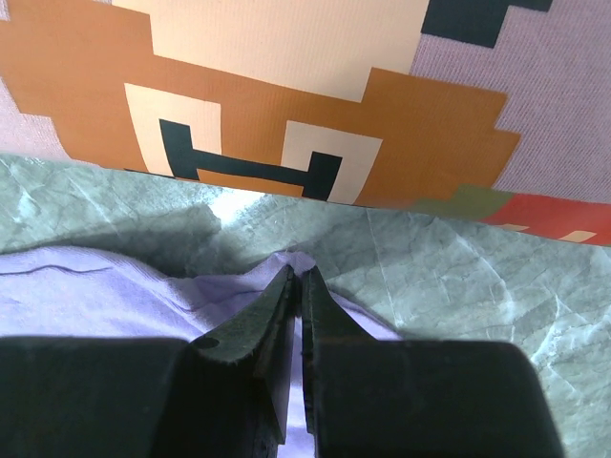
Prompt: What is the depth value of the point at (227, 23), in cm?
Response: 6.7 centimetres

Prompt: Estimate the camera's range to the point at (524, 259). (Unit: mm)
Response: 140 millimetres

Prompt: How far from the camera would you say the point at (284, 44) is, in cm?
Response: 6.8 centimetres

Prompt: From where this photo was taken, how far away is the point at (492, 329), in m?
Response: 0.162 metres

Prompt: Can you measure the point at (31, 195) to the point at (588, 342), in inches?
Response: 9.3 inches

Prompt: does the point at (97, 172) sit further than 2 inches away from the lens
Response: Yes

